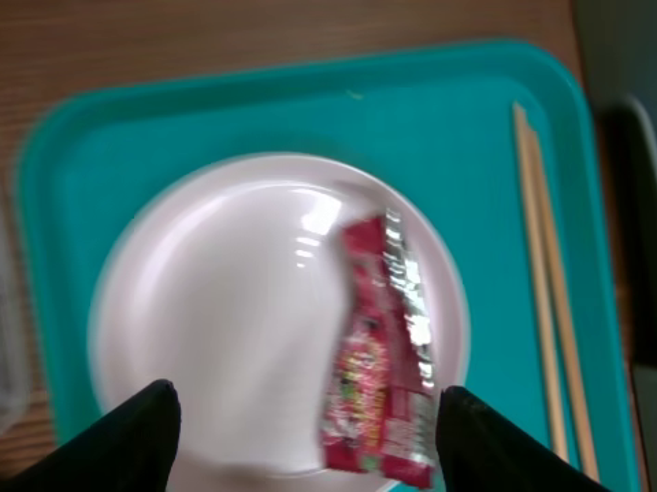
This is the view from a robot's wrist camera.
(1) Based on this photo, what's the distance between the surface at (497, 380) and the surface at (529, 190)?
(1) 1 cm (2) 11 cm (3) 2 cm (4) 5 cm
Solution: 2
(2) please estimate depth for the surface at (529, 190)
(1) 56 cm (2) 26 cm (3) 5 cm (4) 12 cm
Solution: 2
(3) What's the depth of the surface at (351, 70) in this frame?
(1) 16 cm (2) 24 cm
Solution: 2
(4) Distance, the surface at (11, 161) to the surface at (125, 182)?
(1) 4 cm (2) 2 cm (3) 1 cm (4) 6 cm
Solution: 4
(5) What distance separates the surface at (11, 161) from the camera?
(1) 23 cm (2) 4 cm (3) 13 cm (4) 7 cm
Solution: 1
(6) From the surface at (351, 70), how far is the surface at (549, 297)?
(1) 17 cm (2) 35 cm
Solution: 1
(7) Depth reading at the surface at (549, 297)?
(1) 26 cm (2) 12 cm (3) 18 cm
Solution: 1
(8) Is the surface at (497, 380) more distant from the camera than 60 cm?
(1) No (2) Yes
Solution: 1
